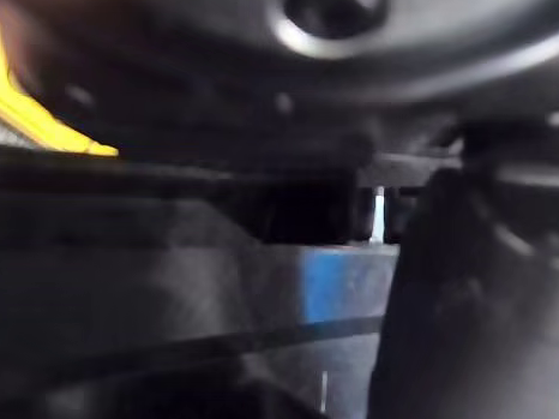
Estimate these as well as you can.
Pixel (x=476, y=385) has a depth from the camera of 46 mm.
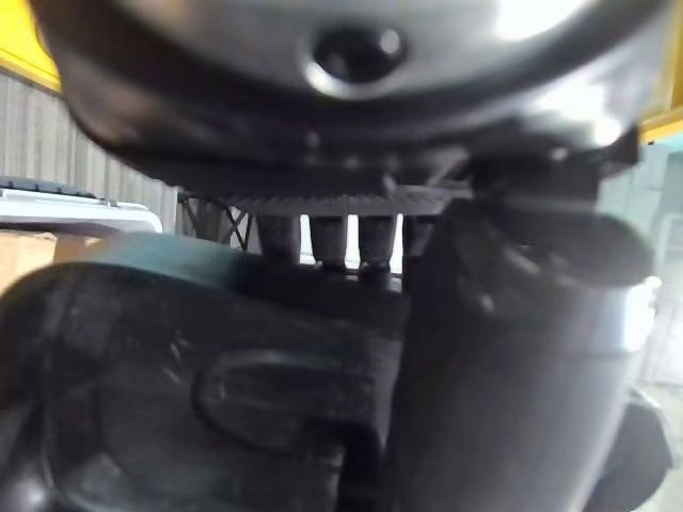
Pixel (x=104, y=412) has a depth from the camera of 90 mm.
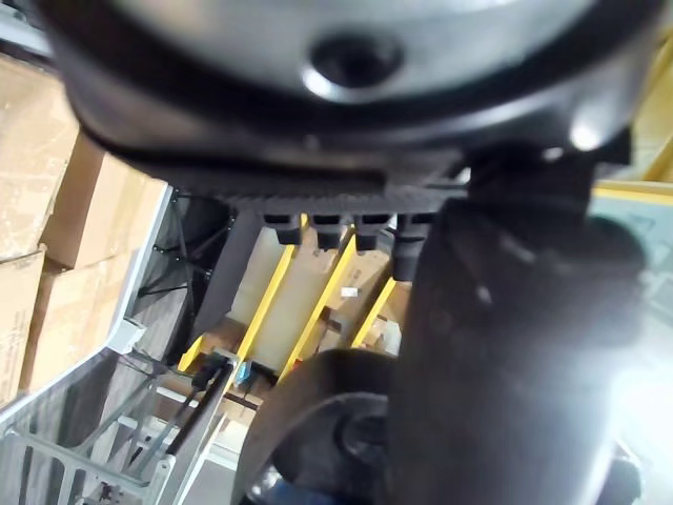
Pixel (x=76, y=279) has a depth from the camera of 476 mm.
